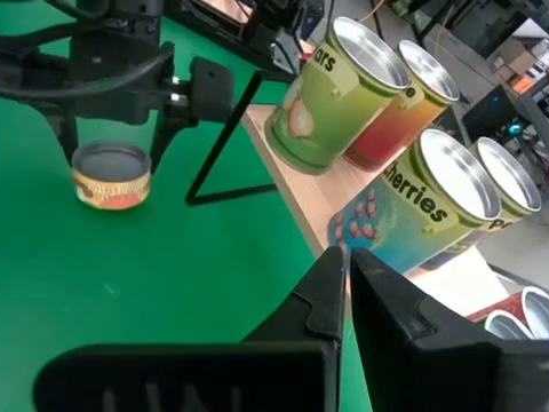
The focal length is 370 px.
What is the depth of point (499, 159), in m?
0.30
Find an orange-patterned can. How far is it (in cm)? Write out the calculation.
Pixel: (111, 165)
Endpoints: (111, 142), (111, 208)
Size in the image = 208 - 142 = 66 px
Actual size ~ 6.2 cm
Depth = focal length * actual size / size in the image = 370 * 6.2 / 66 = 34.8 cm
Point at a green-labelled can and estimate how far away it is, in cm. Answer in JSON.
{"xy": [518, 192], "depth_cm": 28.2}
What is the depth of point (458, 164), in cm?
23.8
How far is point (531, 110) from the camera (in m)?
3.53
